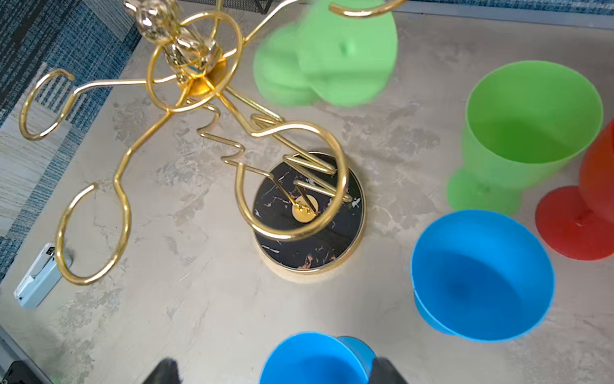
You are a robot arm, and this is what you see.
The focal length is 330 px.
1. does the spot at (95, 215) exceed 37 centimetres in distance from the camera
yes
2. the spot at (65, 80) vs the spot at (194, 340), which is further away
the spot at (65, 80)
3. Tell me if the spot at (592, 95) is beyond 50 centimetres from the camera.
no
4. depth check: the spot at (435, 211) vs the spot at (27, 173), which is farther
the spot at (27, 173)
